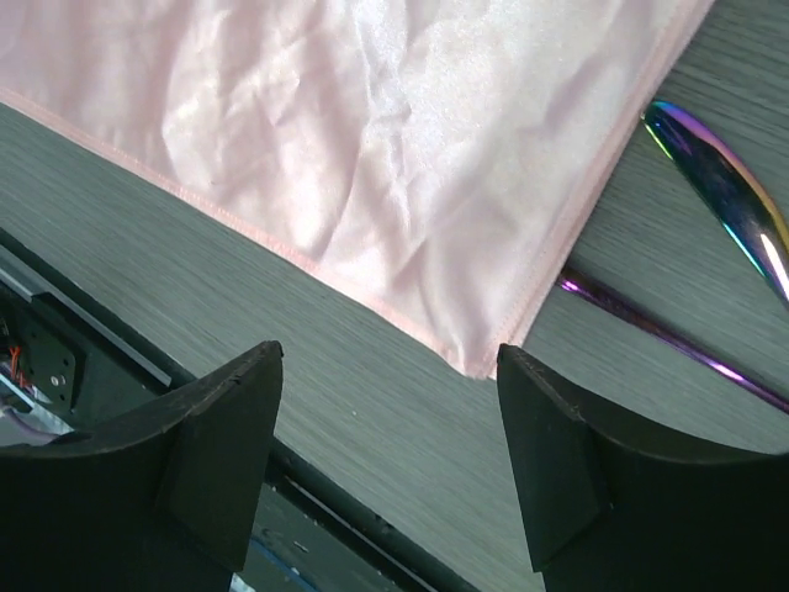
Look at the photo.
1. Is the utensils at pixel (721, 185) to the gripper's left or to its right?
right
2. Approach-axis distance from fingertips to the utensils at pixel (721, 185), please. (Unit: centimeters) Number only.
6.3
